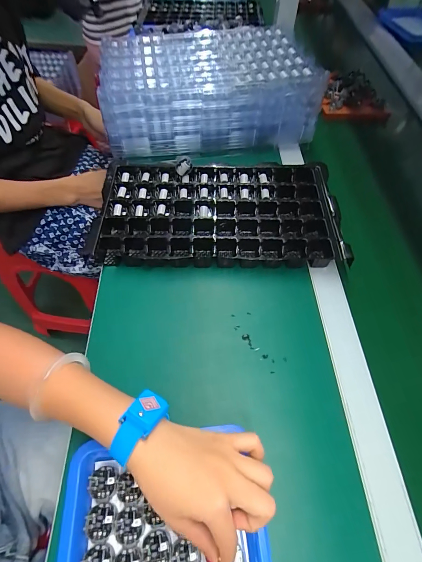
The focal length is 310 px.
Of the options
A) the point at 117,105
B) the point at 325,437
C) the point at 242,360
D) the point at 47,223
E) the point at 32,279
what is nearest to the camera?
the point at 325,437

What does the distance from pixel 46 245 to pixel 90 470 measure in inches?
20.27

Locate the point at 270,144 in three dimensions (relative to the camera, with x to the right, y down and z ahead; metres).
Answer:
(0.115, -0.264, 0.594)

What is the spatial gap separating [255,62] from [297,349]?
49.2 cm

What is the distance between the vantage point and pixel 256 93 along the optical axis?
515mm

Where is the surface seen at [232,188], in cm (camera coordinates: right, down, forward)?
(3.5, -15.0, 49.7)

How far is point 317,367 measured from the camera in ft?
1.176

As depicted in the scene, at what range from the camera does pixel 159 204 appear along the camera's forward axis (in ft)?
1.553

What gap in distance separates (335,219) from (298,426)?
281 mm

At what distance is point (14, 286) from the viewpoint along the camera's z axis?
0.871 meters

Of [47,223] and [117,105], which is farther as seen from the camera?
[47,223]

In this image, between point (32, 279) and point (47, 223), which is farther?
point (32, 279)

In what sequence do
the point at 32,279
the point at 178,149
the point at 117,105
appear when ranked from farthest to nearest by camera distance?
the point at 32,279, the point at 178,149, the point at 117,105

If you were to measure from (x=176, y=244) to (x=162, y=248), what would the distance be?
23 mm

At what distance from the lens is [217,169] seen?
51.7cm

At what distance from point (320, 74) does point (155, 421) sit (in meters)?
0.555

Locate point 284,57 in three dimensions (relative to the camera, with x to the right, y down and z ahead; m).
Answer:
(0.131, -0.396, 0.546)

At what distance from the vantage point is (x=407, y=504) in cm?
29.5

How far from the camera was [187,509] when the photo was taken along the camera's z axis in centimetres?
23.0

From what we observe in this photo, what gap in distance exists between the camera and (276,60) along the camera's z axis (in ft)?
1.783

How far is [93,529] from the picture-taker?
0.903ft

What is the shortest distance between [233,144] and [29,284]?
84.0cm
